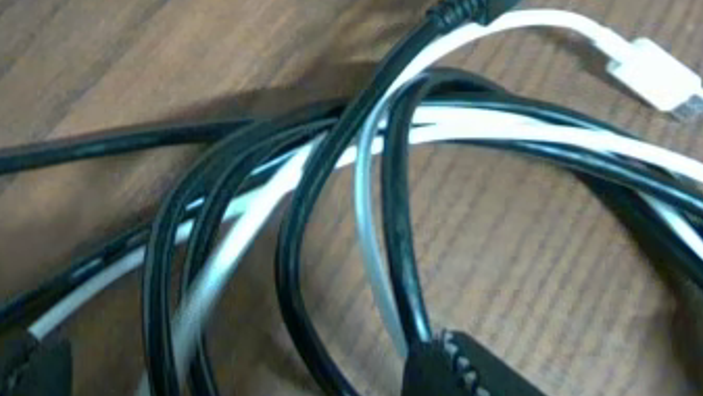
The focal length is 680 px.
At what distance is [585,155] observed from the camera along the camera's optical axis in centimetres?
14.2

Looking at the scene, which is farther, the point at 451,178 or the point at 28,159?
the point at 451,178

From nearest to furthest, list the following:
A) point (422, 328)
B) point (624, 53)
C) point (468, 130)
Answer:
point (422, 328) → point (468, 130) → point (624, 53)

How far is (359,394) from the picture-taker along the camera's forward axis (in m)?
0.137

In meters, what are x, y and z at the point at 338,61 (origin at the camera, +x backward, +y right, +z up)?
(-0.158, -0.003, 0.032)

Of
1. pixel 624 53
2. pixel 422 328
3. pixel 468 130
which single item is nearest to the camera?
pixel 422 328

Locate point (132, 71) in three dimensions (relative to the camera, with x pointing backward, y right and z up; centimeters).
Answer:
(-14.4, -4.9, 2.8)

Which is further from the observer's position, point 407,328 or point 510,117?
point 510,117

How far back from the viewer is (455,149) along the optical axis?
158mm

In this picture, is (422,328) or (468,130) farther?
(468,130)

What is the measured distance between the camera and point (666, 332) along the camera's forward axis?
6.17 inches

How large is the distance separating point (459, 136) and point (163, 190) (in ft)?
0.201

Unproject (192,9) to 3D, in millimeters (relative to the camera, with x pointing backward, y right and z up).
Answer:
(-152, -37, 44)

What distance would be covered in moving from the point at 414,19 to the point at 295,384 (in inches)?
3.51

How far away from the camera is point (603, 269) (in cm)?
15.8

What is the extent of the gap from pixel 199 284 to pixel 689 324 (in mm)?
106

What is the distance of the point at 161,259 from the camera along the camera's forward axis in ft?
0.359

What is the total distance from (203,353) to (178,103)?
0.182 feet

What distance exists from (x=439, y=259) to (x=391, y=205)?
0.036 metres

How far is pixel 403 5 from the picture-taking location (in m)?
0.166

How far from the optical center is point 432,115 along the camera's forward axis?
13.7 cm

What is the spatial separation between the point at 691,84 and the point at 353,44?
76 mm

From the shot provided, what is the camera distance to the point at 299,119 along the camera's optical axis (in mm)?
131
